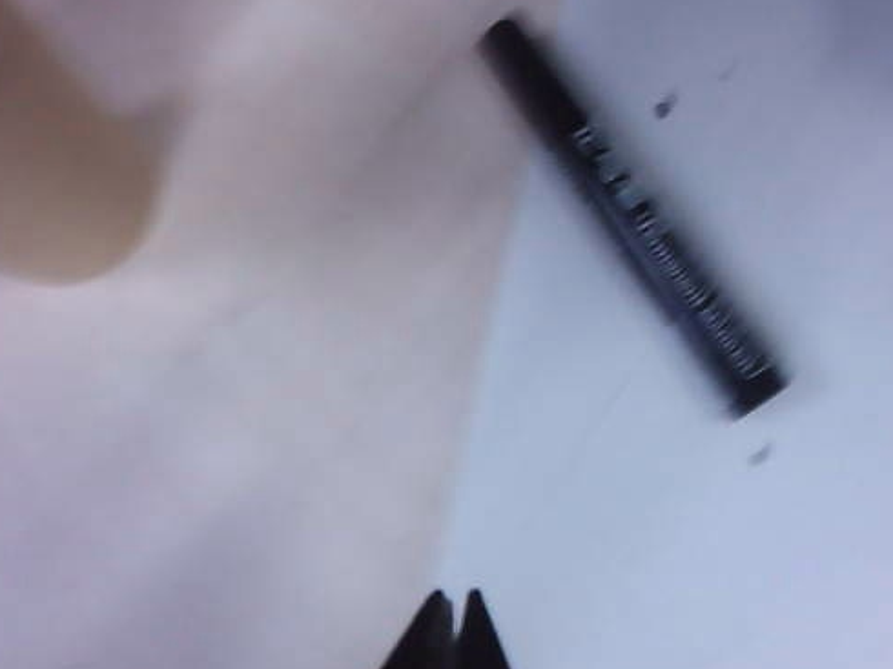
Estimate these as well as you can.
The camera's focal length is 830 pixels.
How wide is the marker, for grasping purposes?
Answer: 0.7 inches
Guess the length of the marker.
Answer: 5.5 inches
